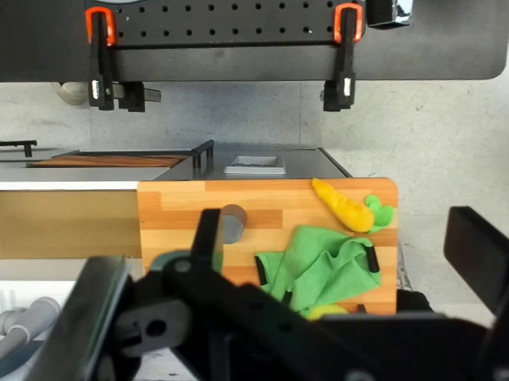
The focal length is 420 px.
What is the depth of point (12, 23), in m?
0.471
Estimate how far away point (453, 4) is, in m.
0.449
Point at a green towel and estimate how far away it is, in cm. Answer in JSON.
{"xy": [320, 271], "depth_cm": 60.9}
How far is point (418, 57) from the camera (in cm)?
46.0
